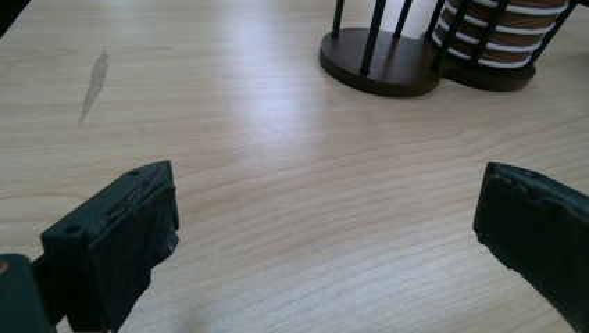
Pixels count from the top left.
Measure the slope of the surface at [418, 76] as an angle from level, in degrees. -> About 3°.
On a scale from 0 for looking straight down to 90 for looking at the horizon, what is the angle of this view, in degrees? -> About 45°.
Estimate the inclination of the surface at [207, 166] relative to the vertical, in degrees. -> About 90°.
